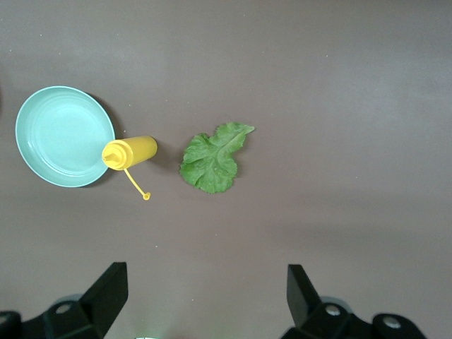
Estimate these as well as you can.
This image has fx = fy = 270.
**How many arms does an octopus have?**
An octopus has eight arms.

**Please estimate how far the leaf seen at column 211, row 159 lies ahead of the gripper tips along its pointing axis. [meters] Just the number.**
0.387

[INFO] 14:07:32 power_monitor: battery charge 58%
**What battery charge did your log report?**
The log reported a battery charge of 58%.

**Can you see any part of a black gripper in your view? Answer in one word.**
Yes

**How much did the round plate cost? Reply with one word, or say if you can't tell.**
Unknown

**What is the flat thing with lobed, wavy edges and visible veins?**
A green leaf

